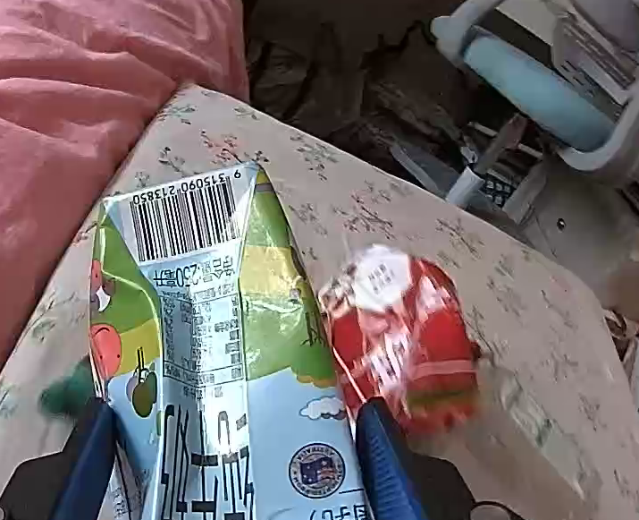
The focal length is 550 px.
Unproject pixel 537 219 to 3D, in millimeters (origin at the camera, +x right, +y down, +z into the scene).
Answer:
(554, -101, 1315)

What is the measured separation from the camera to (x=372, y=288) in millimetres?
283

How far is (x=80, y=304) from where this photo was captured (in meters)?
0.25

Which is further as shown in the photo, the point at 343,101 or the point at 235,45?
the point at 343,101

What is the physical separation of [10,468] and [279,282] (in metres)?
0.15

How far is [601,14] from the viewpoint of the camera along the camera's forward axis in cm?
73.1

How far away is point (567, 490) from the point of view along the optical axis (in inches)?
13.37

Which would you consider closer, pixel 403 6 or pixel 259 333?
pixel 259 333

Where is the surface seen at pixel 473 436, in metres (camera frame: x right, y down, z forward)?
(0.102, 0.112, 0.335)

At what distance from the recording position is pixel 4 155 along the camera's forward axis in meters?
0.26

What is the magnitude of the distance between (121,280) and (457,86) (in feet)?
5.58

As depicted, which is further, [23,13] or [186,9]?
[186,9]

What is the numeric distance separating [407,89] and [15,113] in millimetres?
1423

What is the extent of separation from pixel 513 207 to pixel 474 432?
3.914 ft

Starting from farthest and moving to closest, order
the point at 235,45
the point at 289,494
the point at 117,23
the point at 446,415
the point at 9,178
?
1. the point at 235,45
2. the point at 117,23
3. the point at 9,178
4. the point at 446,415
5. the point at 289,494

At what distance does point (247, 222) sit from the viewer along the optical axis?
12.6 centimetres

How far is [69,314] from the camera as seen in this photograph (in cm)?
24.7

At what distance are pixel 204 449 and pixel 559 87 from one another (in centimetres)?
89.3

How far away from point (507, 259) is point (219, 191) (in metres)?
0.46

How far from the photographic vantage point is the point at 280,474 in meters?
0.10

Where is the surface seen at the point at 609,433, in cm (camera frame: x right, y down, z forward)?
(25.6, 14.5, 41.4)

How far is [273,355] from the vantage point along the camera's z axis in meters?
0.11

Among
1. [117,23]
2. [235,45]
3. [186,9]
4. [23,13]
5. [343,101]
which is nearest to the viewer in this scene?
[23,13]
